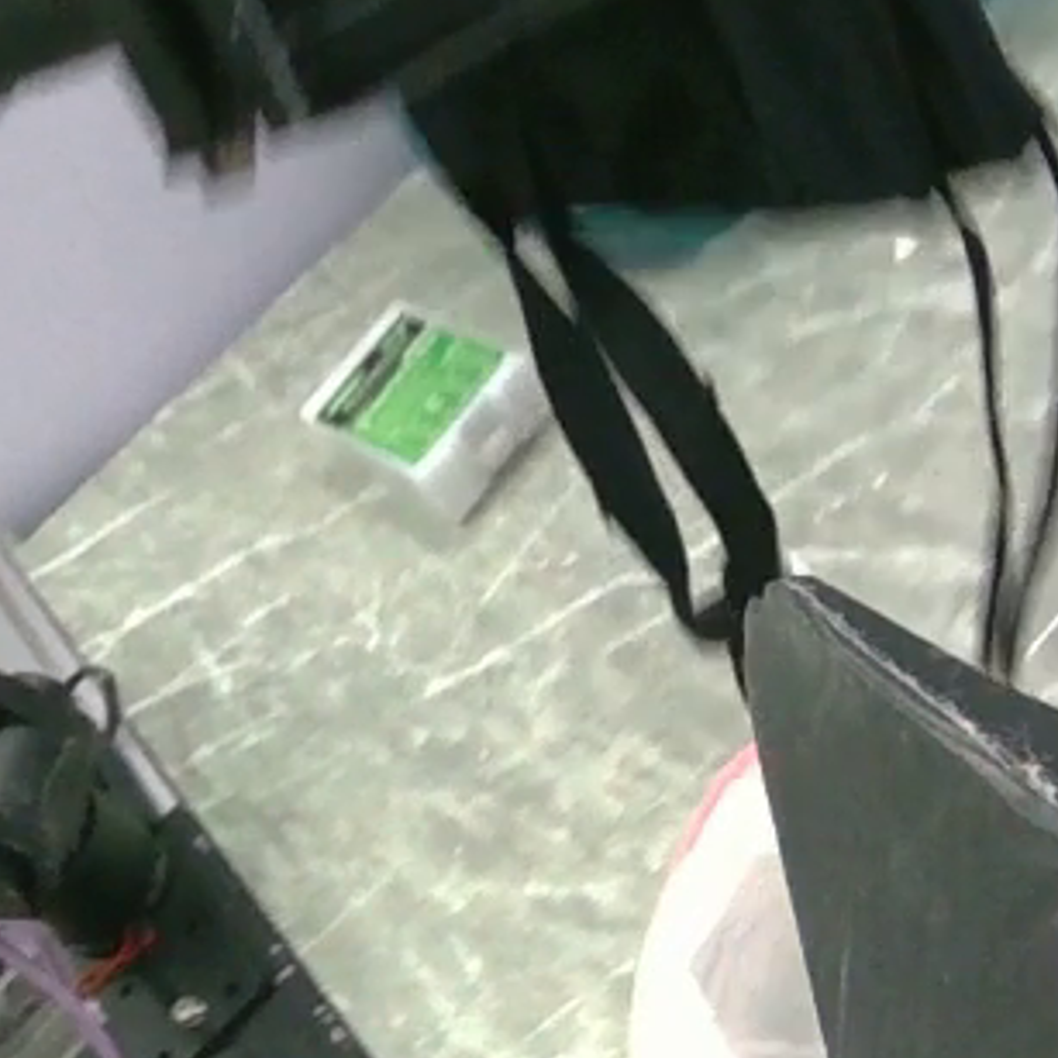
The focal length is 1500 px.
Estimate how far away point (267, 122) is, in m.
0.30
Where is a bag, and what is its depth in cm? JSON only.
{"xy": [787, 77], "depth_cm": 26.7}
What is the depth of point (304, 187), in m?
0.93
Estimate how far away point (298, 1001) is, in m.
0.63
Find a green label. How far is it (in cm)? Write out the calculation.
Pixel: (422, 377)
Edge pixels: (367, 443), (453, 335)
Size in the image = √((453 - 367)² + (443 - 335)²) = 138 px
Physical size ≈ 7.1 cm
Distance = focal length × physical size / size in the image = 1500 × 7.1 / 138 = 77.2 cm
